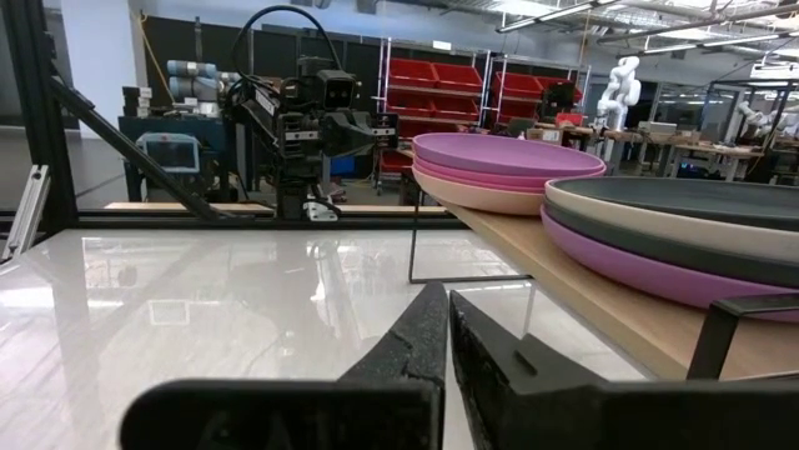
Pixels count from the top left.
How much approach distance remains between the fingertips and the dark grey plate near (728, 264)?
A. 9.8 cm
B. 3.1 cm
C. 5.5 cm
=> C
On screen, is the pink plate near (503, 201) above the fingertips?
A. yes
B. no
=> A
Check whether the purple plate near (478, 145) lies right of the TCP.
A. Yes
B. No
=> A
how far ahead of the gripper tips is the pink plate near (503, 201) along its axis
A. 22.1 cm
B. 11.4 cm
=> A
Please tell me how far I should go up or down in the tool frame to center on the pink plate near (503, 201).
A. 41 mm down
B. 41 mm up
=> A
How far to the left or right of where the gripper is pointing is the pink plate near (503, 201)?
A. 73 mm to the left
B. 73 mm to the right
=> B
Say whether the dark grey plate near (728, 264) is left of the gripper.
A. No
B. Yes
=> A
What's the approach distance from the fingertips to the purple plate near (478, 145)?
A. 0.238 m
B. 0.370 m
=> B
